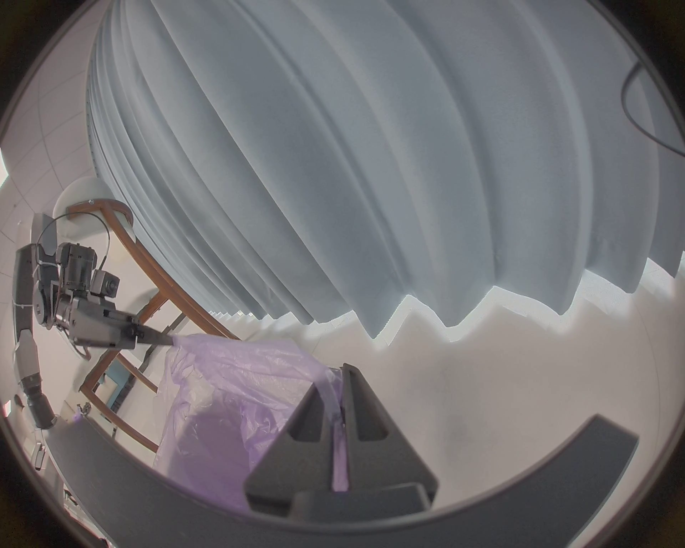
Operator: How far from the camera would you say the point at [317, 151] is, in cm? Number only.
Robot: 27.1
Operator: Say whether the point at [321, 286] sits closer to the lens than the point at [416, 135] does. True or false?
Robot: False
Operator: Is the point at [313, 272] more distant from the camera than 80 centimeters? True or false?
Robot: False
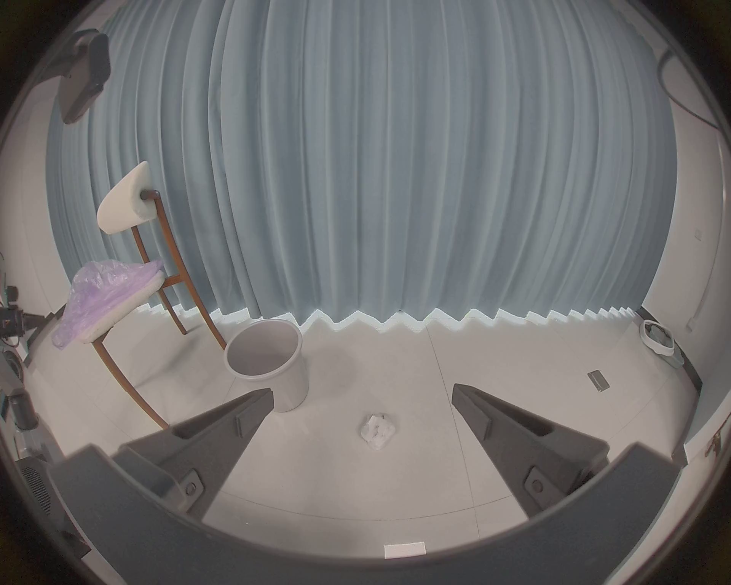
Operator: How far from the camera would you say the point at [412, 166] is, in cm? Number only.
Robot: 59.2
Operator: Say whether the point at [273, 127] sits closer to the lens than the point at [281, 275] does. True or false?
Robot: True
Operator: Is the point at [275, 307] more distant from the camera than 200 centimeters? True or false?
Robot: False
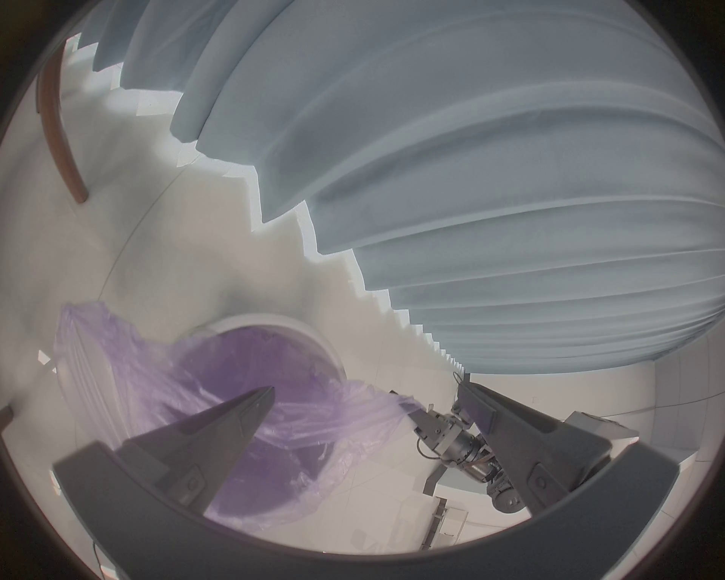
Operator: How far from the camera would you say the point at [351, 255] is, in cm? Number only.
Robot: 63.5
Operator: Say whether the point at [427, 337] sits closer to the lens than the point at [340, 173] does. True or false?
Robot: False
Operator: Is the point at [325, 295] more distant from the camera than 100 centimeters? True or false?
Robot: False
